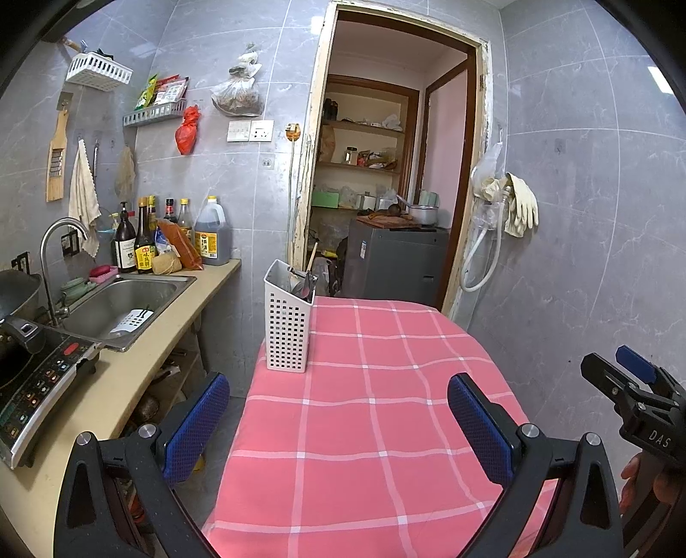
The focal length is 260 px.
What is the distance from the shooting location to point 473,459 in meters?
0.283

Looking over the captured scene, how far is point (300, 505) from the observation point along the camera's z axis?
214 millimetres

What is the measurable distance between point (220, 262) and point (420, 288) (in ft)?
3.662

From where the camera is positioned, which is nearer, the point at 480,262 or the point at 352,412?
the point at 352,412

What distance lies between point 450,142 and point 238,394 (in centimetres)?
196.2

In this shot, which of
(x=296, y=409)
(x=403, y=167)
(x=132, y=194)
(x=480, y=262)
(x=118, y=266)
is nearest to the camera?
(x=296, y=409)

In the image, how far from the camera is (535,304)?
752 mm

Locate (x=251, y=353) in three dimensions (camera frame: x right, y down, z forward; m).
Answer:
(-0.401, 0.252, 1.155)

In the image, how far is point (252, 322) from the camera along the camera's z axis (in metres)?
1.091

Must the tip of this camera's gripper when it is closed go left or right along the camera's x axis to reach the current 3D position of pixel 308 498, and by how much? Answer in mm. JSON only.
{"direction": "left", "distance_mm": 32}

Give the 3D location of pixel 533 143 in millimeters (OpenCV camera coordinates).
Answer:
(755, -603, 678)

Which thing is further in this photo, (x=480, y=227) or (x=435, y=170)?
(x=435, y=170)

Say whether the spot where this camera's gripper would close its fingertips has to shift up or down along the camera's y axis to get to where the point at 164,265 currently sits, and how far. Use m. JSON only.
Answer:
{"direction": "up", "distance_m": 0.147}

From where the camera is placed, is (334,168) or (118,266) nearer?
(118,266)

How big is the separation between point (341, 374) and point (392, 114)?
7.650 feet

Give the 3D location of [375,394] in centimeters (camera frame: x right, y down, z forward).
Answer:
(6.0, 15.6, 41.2)

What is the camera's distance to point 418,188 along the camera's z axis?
1.908m

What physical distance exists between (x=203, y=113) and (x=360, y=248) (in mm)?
1119

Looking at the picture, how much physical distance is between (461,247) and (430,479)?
1.017 meters

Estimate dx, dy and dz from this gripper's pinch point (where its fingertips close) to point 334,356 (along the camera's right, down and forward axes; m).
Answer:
(-0.008, 0.076, 0.377)

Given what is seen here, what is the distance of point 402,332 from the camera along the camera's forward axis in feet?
1.977

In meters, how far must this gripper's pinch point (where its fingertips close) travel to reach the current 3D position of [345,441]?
0.234

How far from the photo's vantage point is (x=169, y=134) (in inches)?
28.71

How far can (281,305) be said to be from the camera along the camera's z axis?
0.392m

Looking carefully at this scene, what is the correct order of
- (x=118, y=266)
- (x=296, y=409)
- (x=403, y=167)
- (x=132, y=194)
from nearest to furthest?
1. (x=296, y=409)
2. (x=118, y=266)
3. (x=132, y=194)
4. (x=403, y=167)

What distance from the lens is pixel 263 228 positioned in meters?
0.942

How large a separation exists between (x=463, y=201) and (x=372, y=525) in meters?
1.187
